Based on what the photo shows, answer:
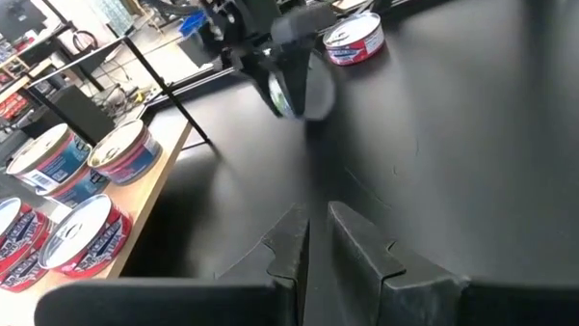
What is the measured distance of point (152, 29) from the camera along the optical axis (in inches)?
174.47

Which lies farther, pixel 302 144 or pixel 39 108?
pixel 39 108

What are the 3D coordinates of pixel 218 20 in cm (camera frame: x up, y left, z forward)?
(12.9, 6.5, 28.4)

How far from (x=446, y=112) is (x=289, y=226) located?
11.00 inches

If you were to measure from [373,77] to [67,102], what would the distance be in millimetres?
3830

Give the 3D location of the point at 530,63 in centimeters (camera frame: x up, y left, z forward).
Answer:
(9.8, -23.7, 30.1)

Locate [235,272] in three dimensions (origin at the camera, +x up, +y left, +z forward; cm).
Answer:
(-2.1, 1.0, 6.0)

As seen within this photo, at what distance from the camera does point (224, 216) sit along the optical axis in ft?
1.141

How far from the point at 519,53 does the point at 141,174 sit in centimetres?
45.4

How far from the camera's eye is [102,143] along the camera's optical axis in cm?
42.5

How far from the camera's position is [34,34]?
142.58 inches

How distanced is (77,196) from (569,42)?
581 mm

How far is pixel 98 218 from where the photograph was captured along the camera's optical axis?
0.313 metres

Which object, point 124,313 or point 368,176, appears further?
point 368,176

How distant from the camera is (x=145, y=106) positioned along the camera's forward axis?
68.2 centimetres

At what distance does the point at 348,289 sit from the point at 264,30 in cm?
28.3

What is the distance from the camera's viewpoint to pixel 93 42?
166.01 inches

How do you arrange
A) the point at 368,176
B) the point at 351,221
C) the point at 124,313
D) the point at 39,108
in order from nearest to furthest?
the point at 124,313
the point at 351,221
the point at 368,176
the point at 39,108

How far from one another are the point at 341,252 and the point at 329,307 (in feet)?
0.543

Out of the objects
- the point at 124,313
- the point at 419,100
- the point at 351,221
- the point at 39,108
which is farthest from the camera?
the point at 39,108

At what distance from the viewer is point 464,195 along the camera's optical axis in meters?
0.240

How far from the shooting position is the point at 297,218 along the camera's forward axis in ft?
0.292

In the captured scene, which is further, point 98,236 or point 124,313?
point 98,236
